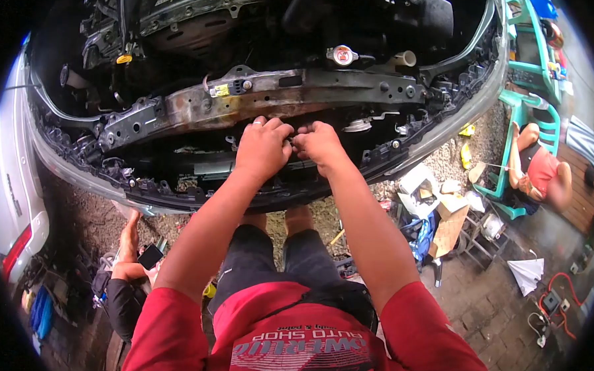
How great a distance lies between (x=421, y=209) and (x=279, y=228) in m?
1.114

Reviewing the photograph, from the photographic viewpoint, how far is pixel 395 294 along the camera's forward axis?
0.860 feet

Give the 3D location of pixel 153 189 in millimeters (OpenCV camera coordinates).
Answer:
(-344, 10, 399)

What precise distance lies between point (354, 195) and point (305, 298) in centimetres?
22.6

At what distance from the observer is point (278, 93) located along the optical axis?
1.245 ft

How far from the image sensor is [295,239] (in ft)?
2.414

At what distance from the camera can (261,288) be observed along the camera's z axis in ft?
1.562

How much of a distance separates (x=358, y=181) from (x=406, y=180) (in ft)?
3.918

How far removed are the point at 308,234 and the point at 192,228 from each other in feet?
1.672

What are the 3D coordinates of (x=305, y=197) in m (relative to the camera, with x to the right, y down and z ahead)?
(0.019, 0.028, 0.473)

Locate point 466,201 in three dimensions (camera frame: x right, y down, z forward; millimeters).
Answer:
(1506, 145, 1345)

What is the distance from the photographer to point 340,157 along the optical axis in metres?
0.360

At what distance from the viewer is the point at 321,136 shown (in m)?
0.376

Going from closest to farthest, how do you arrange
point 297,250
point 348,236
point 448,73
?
point 348,236
point 448,73
point 297,250

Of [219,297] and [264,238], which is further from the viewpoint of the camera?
[264,238]

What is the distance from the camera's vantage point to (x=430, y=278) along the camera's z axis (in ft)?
4.871

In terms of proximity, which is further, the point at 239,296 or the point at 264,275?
the point at 264,275

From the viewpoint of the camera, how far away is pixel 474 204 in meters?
1.358

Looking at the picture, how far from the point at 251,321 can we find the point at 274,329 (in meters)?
0.107

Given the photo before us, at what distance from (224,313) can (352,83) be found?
2.083ft

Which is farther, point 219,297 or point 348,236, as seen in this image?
point 219,297

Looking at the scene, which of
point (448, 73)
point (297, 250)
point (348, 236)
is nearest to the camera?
point (348, 236)

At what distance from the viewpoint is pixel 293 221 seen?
91.5 cm
